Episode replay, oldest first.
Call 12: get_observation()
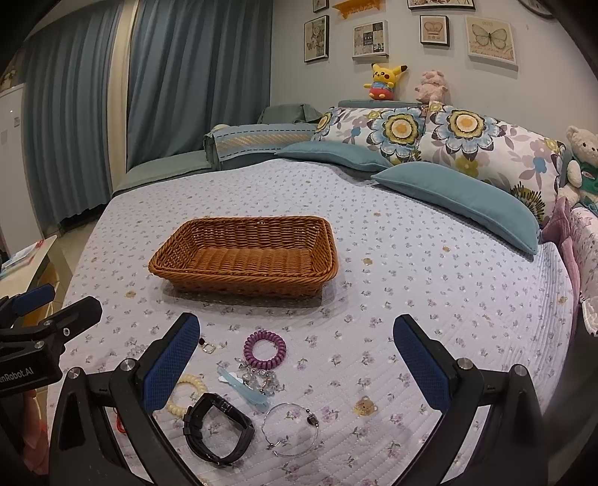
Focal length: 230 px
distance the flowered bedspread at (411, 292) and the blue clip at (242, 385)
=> Roughly 0.288 m
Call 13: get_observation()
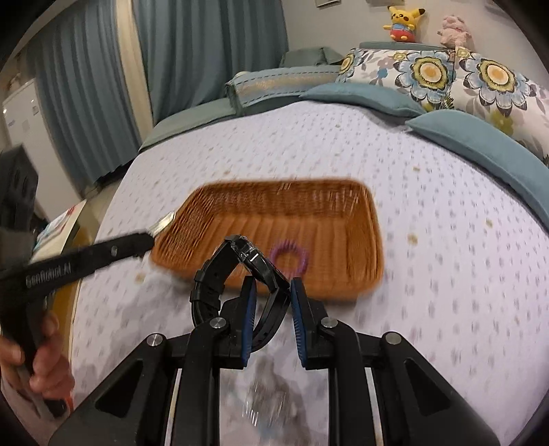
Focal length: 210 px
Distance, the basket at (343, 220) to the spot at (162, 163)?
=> Roughly 0.647 m
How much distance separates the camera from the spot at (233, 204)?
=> Roughly 0.362 m
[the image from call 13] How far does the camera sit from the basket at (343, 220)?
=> Roughly 0.315 m
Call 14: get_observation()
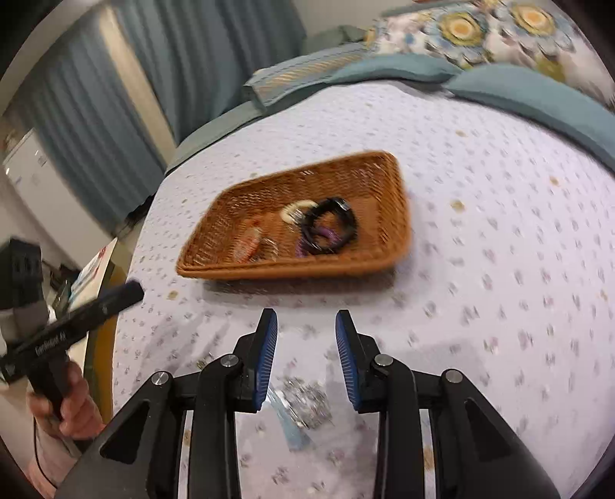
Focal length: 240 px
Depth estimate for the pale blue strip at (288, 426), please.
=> Roughly 0.164 m
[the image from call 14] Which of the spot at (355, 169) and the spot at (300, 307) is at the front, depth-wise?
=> The spot at (300, 307)
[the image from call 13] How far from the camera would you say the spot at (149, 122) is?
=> Roughly 1.635 m
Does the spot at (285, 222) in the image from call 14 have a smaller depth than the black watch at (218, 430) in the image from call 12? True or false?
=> False
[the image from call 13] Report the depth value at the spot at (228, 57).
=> Roughly 1.655 m
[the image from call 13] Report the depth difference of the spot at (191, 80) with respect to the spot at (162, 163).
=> Roughly 1.026 m
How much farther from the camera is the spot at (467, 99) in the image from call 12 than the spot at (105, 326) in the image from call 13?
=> 0.505 m
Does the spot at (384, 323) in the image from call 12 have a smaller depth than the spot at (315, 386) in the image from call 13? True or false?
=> False
